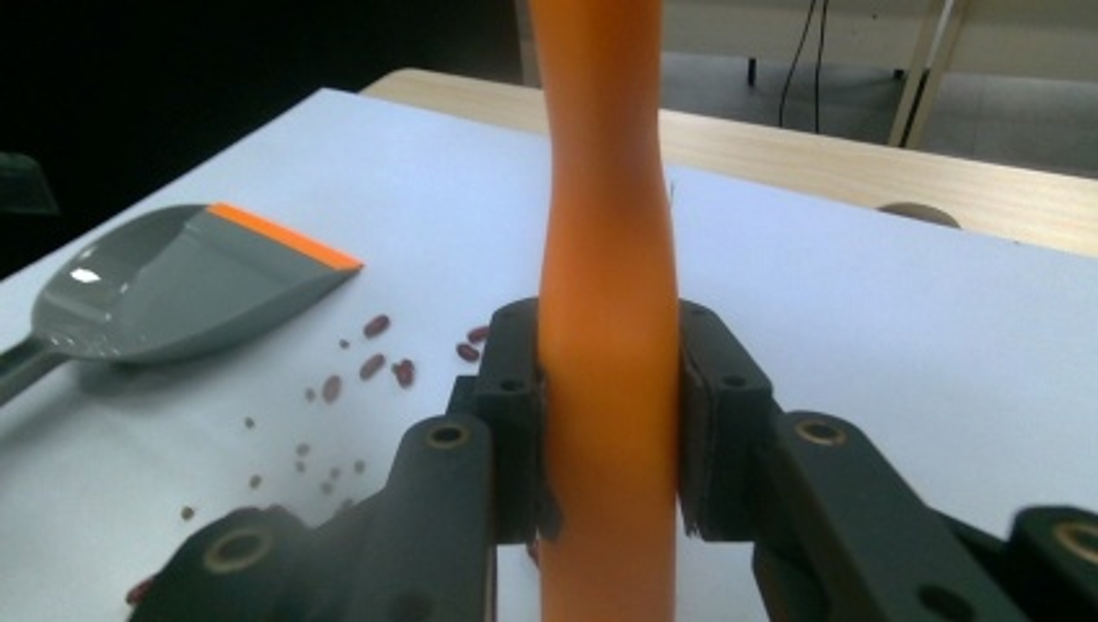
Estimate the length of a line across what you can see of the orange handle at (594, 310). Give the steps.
Physical span ≈ 2.1 cm
Opposite edges: (539, 311), (676, 309)
Apparent span = √((676 - 539)² + (311 - 309)²) = 137 px
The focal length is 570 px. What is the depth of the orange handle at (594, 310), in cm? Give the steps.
Depth = focal length × physical span / apparent span = 570 × 2.1 / 137 = 8.7 cm
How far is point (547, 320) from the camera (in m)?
0.086
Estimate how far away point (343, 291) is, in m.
0.353
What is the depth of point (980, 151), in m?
1.416
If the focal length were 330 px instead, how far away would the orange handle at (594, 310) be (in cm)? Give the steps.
Depth = focal length × physical span / apparent span = 330 × 2.1 / 137 = 5.1 cm
